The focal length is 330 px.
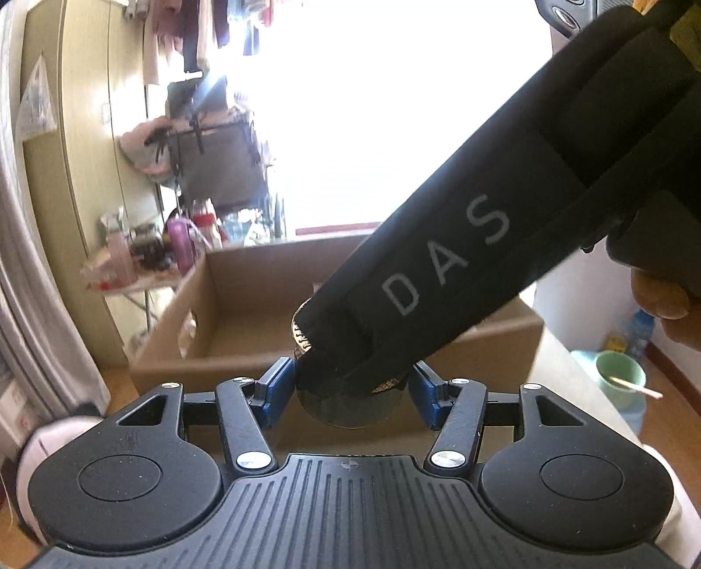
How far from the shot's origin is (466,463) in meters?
0.062

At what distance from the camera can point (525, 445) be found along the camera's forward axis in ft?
0.209

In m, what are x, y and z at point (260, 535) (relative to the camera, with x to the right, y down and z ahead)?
(-0.015, 0.038, 0.041)

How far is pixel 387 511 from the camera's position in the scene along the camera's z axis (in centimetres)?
4.9

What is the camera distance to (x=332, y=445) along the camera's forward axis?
290mm

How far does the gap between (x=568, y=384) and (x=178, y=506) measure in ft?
1.355

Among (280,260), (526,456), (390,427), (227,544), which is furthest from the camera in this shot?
(280,260)

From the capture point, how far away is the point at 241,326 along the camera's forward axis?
478mm

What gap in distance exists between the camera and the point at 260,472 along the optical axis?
5.9 cm

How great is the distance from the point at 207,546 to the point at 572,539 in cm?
5.9

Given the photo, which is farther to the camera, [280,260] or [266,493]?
[280,260]

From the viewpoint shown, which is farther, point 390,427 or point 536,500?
point 390,427

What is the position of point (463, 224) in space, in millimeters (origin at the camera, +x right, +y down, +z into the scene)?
(22, -14, 66)

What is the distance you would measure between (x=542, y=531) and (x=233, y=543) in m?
0.050

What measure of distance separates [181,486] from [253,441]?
23 millimetres

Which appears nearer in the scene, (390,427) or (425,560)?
(425,560)

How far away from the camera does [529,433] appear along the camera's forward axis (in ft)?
0.226

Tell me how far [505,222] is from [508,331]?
240 millimetres

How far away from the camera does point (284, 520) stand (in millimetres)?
45

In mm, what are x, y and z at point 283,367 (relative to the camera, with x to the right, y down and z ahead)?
(-28, 29, 122)

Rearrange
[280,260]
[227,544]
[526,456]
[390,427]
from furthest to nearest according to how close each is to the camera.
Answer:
[280,260] → [390,427] → [526,456] → [227,544]

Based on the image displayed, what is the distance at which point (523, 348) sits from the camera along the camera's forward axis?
0.283 meters

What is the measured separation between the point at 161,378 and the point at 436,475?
11.04 inches
